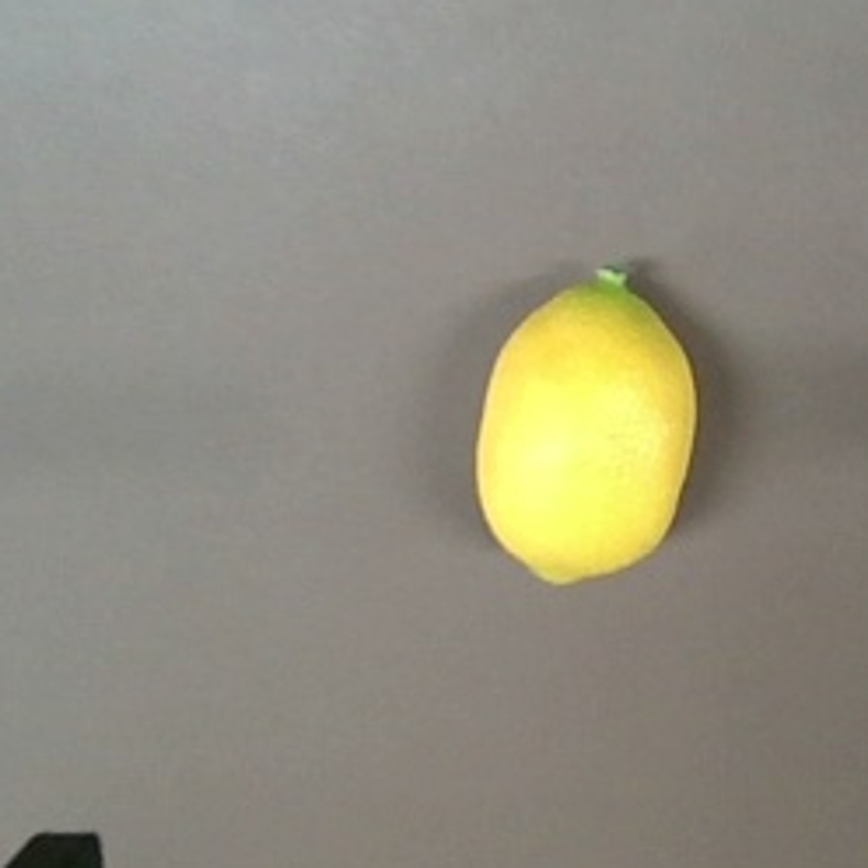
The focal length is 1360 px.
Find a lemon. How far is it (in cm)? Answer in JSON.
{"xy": [593, 393], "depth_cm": 37.8}
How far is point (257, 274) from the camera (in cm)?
42.9
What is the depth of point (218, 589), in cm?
46.1
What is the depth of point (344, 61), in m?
0.409
